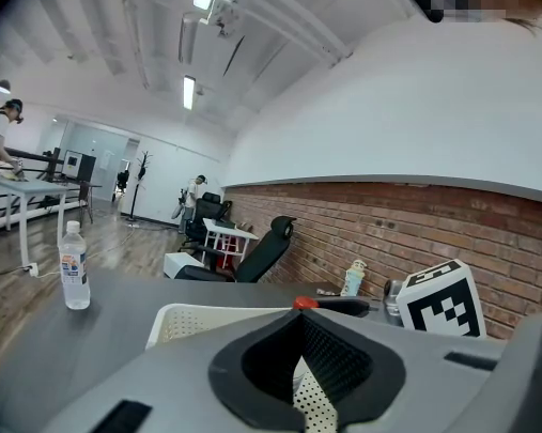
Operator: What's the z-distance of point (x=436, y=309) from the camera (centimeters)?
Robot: It's 7 cm away.
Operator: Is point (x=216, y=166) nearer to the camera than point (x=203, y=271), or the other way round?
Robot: Point (x=203, y=271) is in front.
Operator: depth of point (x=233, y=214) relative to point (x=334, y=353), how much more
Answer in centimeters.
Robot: Roughly 319 cm.
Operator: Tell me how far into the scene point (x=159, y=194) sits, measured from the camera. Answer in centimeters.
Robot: Looks like 408 cm.
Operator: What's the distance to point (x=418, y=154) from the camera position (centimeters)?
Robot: About 53 cm from the camera.
